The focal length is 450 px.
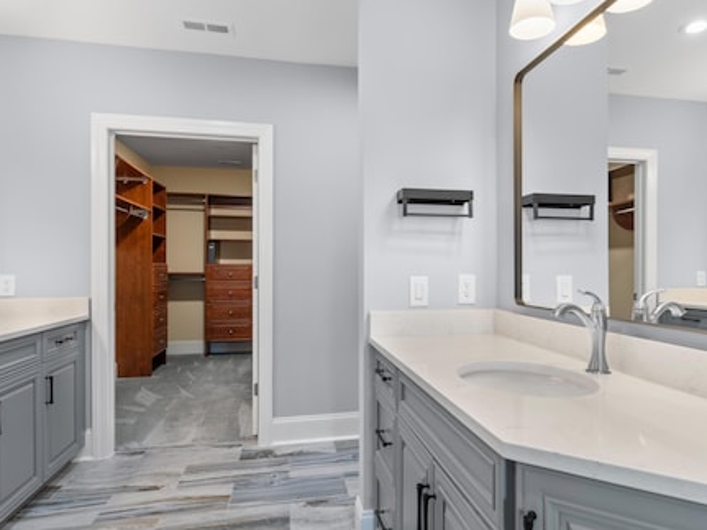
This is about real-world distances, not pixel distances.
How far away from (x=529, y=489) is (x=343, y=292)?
2408mm

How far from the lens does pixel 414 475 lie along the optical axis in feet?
4.29

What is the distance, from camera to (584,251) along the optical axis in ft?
4.91

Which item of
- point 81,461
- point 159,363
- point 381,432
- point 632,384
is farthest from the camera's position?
point 159,363

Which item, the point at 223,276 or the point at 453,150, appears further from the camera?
the point at 223,276

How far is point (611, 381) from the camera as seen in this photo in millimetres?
1139

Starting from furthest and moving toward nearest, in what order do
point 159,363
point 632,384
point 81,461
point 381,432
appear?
point 159,363 > point 81,461 > point 381,432 > point 632,384

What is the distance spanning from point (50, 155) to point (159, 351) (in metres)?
3.04

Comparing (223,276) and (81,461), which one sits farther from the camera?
(223,276)

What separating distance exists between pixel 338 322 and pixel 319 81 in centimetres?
167

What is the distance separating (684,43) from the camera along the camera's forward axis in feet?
3.60

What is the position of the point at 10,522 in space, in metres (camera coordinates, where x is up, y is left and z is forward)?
(-1.20, 1.59, 2.23)

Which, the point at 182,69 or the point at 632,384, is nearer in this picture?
the point at 632,384

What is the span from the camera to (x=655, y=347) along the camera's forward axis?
1116 mm

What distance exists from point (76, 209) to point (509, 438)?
300cm

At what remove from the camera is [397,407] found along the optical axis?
4.83 feet

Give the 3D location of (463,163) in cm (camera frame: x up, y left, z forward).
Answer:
(45, -50, 197)

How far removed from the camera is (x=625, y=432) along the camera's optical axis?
0.78 metres

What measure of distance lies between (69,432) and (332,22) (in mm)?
2800

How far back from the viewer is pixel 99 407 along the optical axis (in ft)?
9.64

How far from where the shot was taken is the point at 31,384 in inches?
92.8

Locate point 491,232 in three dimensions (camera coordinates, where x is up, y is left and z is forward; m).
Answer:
(0.15, -0.63, 1.98)

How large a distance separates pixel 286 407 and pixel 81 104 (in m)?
2.31
